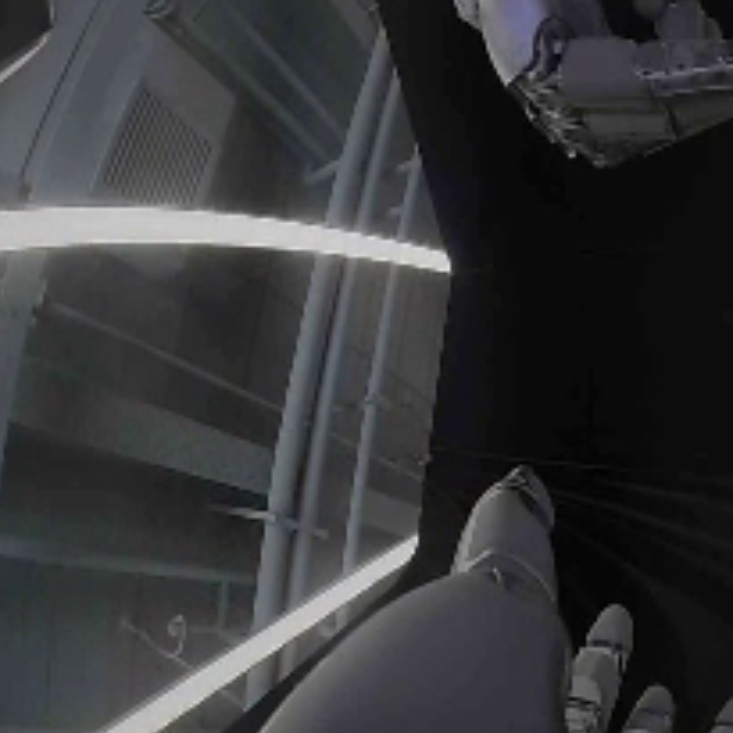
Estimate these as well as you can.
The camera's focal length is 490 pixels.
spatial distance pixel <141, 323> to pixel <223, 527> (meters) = 0.85
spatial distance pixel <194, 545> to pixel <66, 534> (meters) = 0.60
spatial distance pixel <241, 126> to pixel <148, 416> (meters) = 1.39
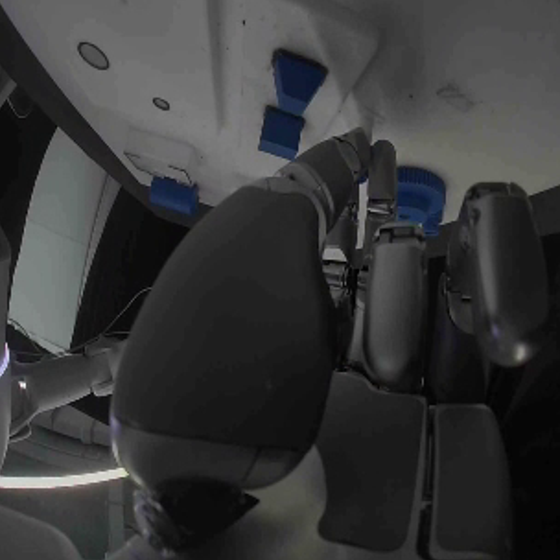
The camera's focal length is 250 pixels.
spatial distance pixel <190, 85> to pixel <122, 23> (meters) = 0.04
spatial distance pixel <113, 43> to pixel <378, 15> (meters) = 0.12
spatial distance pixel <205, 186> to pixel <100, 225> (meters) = 1.71
